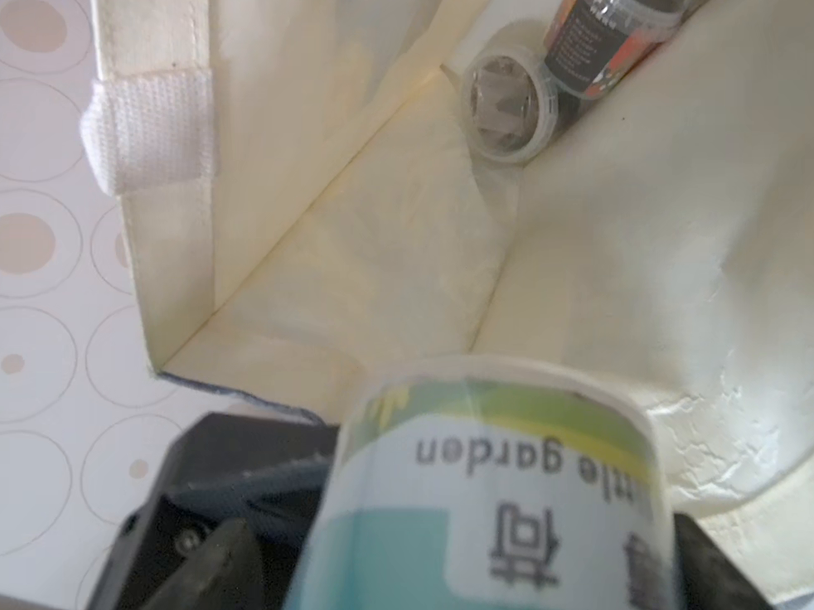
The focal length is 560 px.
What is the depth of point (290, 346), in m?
0.23
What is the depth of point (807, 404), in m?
0.17
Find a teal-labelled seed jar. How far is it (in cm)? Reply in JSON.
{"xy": [485, 602], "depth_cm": 6.2}
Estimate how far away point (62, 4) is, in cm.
62.3
